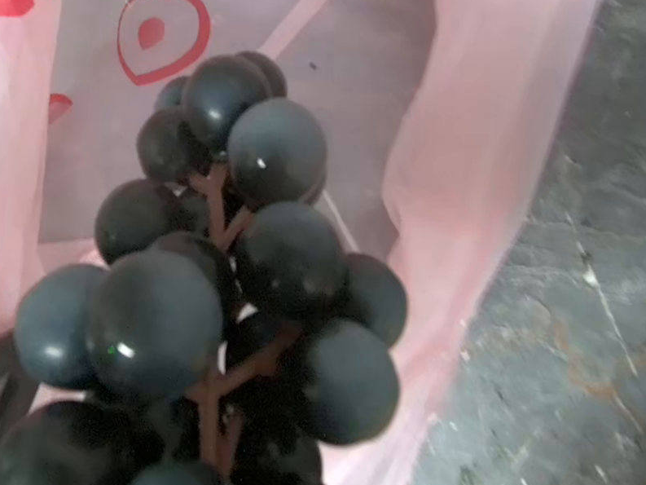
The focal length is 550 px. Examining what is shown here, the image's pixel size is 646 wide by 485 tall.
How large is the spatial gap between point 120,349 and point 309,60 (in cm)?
20.3

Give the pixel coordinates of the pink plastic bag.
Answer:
(515,41)

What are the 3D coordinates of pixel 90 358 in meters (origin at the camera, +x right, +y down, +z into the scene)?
(-0.035, 0.016, 0.078)

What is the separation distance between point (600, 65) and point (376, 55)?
88 millimetres

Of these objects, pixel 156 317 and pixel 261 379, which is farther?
pixel 261 379

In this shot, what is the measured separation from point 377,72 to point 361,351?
0.179m

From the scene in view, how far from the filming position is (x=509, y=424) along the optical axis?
244 mm

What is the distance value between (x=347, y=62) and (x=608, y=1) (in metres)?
0.106

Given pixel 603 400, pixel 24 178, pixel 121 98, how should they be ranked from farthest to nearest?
1. pixel 121 98
2. pixel 603 400
3. pixel 24 178

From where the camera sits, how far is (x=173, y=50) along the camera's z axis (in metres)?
0.259

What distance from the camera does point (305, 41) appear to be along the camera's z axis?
253 mm

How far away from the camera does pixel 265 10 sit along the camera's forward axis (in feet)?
0.836

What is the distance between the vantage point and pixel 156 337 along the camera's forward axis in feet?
0.244

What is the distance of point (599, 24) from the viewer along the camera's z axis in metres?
0.241

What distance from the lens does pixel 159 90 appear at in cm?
25.9

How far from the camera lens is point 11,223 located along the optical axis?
16.1cm

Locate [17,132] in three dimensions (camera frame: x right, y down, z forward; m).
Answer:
(-0.096, -0.032, 0.156)
